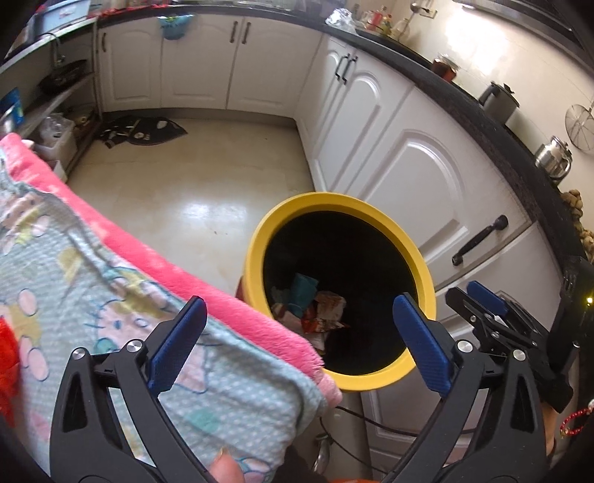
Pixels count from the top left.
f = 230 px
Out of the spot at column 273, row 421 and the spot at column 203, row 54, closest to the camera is the spot at column 273, row 421.
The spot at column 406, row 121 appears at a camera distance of 43.0 cm.
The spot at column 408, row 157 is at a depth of 43.4 cm.
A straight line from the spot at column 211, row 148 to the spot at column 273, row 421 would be 119.4 cm long.
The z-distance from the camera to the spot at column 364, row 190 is 60.4 cm.
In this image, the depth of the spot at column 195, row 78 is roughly 92.5 cm.
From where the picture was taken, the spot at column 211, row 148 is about 106.9 cm away.
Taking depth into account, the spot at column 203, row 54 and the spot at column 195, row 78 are 14.8 cm apart.
